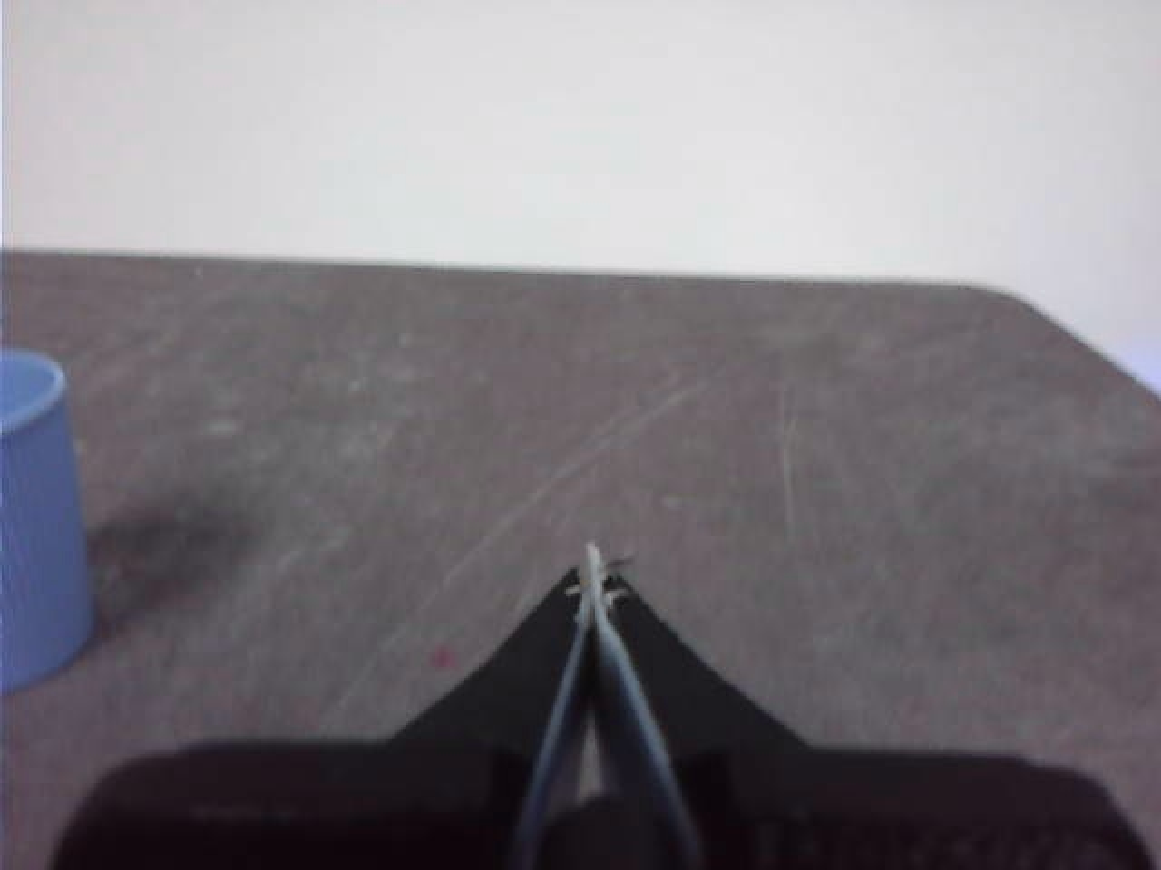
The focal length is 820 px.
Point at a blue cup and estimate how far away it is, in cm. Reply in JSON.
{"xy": [46, 599], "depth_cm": 29.6}
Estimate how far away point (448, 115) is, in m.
0.694
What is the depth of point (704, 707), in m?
0.077
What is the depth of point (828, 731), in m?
0.294
